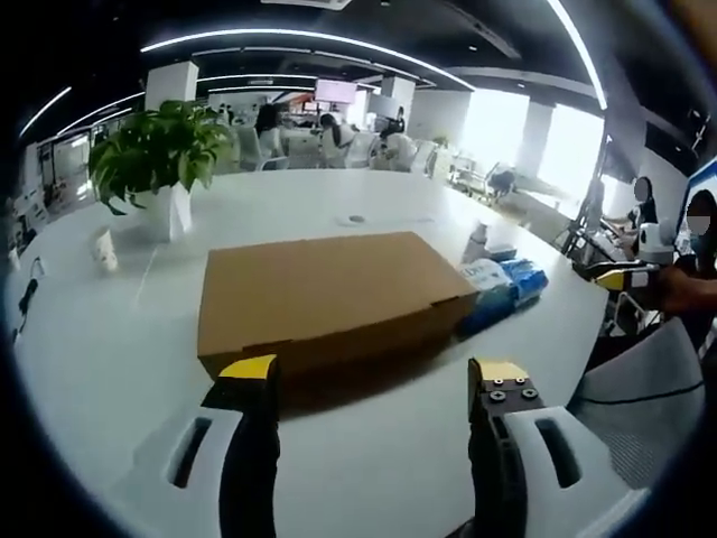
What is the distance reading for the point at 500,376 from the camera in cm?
8.2

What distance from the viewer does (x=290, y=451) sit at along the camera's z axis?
15.5 centimetres

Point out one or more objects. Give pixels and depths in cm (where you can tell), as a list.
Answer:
- plant [157,151]
- box [331,297]: 21.5 cm
- white table [111,370]

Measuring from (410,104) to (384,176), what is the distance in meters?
5.942

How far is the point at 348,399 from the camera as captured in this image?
0.216 metres

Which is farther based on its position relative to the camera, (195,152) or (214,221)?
(214,221)

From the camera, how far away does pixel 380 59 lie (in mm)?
4142

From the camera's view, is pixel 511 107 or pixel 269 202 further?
pixel 511 107

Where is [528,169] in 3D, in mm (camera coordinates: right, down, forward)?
(3243, -1827, 3768)

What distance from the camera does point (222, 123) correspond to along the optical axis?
0.409m

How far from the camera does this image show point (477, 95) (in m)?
4.178

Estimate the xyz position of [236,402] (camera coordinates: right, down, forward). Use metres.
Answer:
(-0.049, 0.054, 0.067)

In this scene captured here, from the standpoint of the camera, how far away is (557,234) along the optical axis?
1.727m

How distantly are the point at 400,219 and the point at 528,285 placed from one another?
382 mm

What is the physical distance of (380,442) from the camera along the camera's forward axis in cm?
17.9

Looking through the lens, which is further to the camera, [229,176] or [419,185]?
[419,185]

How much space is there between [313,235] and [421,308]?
0.338m

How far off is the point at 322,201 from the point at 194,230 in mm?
374
